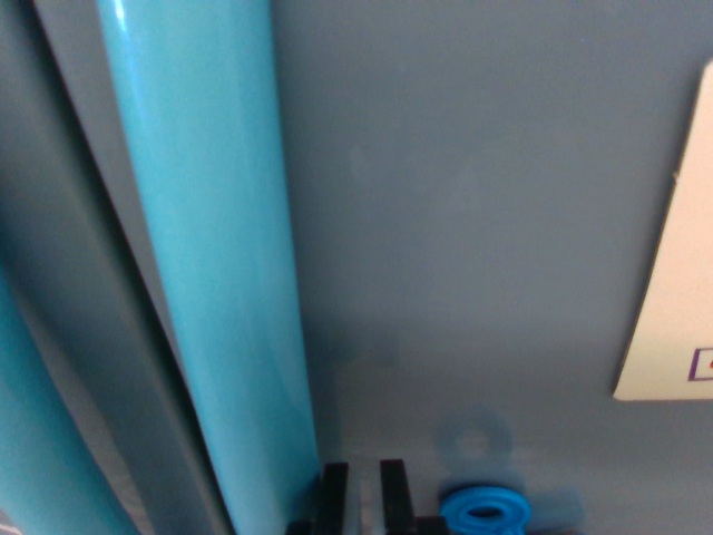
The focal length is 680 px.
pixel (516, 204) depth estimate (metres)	0.134
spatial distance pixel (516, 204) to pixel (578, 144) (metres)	0.016
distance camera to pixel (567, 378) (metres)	0.166
